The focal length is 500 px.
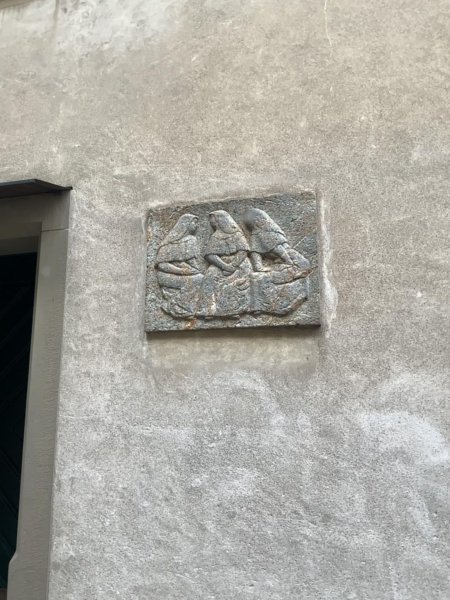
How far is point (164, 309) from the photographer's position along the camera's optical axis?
2.21 meters

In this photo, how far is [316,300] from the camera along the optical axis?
2.05m

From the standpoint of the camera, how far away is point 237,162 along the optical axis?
2.30 m

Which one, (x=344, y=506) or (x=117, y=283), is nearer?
(x=344, y=506)

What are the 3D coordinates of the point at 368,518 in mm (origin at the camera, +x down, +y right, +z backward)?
(833, 534, -1854)

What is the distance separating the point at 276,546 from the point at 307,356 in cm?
74

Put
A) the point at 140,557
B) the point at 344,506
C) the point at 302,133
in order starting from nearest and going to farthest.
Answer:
the point at 344,506, the point at 140,557, the point at 302,133

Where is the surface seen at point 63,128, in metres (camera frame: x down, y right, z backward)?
(-0.85, -0.83, -2.59)

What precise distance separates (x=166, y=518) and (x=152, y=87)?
6.60 ft

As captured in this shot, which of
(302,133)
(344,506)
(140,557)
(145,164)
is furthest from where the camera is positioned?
(145,164)

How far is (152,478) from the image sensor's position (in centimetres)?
209

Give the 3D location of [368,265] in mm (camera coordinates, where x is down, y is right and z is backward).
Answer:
(-118, 590, -2047)

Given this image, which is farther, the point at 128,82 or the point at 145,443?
the point at 128,82

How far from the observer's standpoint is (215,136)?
2.35m

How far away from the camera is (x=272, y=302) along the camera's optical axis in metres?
2.09

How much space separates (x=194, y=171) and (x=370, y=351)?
44.8 inches

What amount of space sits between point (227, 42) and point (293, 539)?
2.25 meters

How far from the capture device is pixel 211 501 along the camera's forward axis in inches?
79.2

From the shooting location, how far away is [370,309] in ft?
6.60

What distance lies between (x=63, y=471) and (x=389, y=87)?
2205 mm

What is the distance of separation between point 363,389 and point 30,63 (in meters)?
2.43

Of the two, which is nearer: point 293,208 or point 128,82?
point 293,208

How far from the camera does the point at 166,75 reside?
249 cm
